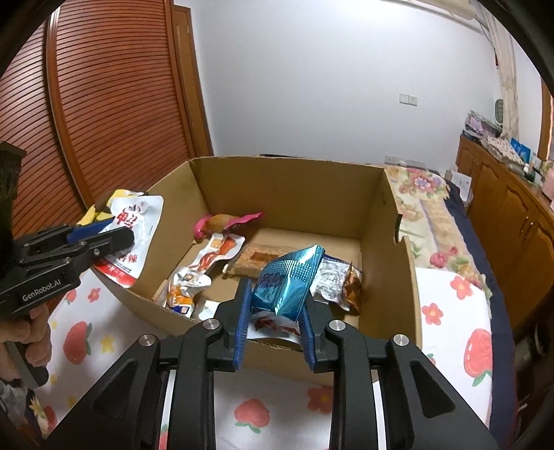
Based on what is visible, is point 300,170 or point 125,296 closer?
point 125,296

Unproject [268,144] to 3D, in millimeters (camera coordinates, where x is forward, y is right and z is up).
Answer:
(2000, -24, 834)

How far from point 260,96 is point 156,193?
6.023ft

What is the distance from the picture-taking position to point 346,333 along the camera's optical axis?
0.228 ft

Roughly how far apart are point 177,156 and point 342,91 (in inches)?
55.67

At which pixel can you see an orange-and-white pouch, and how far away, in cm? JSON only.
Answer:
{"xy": [184, 291], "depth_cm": 22.9}

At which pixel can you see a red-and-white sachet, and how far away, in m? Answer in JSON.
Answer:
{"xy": [215, 256], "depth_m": 0.294}

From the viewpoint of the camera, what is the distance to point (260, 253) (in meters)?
0.278

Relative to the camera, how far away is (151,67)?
68.1 cm

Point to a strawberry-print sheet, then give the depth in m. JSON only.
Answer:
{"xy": [263, 412], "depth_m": 0.146}

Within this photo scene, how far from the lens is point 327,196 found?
291 mm

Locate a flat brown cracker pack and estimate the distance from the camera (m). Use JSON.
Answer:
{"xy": [260, 260], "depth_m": 0.269}

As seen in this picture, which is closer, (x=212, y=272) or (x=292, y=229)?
(x=212, y=272)

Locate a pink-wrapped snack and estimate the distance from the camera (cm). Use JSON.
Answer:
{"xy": [225, 222], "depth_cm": 32.4}

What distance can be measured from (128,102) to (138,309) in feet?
3.032

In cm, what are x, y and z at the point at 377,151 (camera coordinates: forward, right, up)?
(170.5, 97.9, 71.4)

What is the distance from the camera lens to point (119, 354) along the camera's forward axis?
0.187 m

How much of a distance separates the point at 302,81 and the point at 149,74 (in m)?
1.279

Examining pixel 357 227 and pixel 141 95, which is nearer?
pixel 357 227

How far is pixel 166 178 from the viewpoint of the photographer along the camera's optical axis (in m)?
0.281

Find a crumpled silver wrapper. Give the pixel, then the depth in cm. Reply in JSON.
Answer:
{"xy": [332, 277], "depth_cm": 23.7}

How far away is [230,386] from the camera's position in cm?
17.0

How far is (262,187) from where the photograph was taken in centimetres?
31.6
